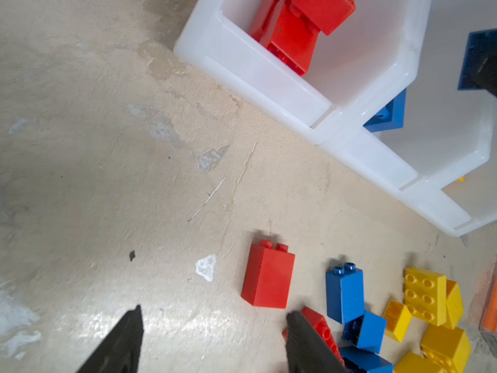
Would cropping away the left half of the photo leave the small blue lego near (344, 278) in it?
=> Yes.
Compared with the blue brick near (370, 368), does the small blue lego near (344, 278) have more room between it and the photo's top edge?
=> No.
